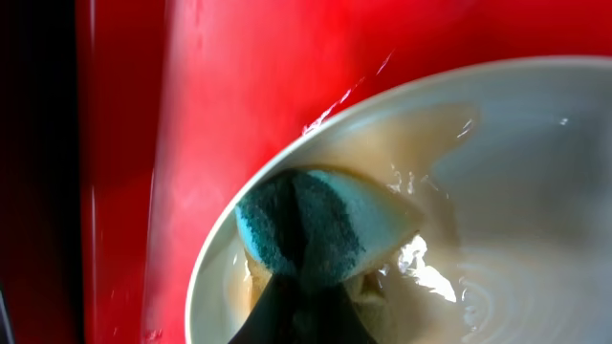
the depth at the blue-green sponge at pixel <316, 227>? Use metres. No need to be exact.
0.09
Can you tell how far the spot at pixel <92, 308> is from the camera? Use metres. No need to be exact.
0.12
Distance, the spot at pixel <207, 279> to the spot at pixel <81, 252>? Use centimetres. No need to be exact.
5
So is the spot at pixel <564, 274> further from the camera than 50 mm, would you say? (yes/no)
Yes.
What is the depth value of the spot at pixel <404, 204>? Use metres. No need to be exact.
0.09
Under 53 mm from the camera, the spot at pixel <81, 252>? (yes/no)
No.
